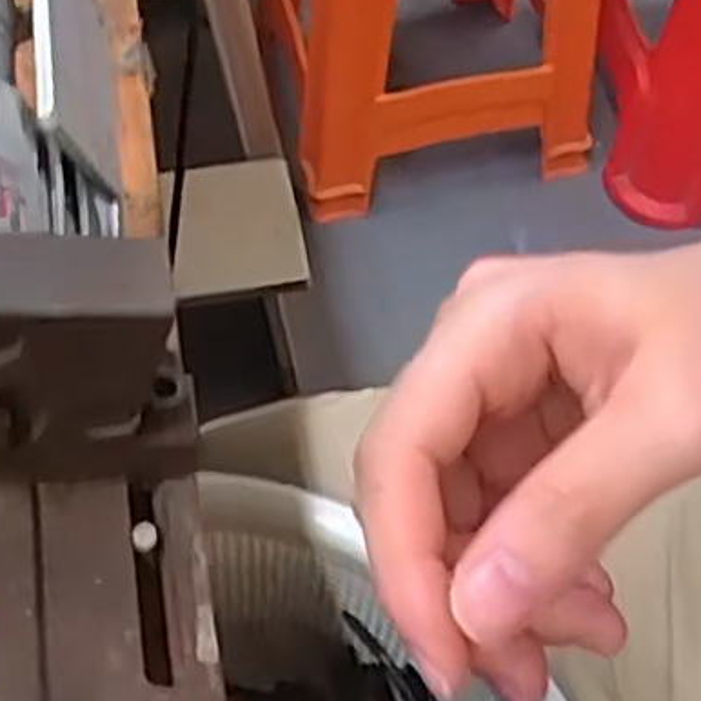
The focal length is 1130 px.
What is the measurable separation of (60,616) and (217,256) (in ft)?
2.511

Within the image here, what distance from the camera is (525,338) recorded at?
0.746 ft

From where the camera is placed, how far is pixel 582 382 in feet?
0.762

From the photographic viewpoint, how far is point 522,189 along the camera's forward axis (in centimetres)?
134.6

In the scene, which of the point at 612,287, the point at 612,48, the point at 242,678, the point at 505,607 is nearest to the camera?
the point at 505,607

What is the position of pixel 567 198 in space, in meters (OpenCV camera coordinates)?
(0.270, -0.189, 1.375)

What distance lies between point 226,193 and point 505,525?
862 mm

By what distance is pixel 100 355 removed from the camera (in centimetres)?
23.1

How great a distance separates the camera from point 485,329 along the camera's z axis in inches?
8.93

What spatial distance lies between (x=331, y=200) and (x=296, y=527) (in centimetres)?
79.1

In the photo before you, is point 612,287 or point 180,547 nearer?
point 612,287

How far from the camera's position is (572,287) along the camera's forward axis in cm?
23.0

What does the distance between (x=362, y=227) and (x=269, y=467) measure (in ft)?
2.527

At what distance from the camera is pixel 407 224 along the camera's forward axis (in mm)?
1306

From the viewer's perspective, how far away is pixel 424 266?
1329mm

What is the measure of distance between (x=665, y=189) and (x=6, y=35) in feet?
3.556

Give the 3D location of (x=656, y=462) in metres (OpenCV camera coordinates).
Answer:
(0.058, 0.021, 0.215)

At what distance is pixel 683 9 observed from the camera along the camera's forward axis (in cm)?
109.4

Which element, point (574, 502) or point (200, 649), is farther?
point (200, 649)

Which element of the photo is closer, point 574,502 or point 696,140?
point 574,502

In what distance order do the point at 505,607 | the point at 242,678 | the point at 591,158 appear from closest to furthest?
the point at 505,607 < the point at 242,678 < the point at 591,158

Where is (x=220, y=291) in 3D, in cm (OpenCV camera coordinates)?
(-11.3, -5.3, 99.4)

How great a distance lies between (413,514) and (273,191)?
87.0cm
